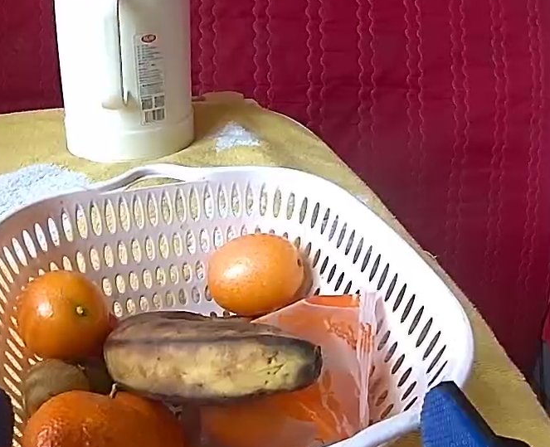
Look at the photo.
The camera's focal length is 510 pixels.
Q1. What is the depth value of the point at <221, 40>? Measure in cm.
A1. 91.7 cm

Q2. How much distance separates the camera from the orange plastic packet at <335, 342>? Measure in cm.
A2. 17.5 cm

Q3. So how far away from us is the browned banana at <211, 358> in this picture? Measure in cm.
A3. 14.2 cm

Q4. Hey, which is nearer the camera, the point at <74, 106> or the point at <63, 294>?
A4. the point at <63, 294>

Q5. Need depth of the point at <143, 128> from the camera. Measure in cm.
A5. 43.6 cm

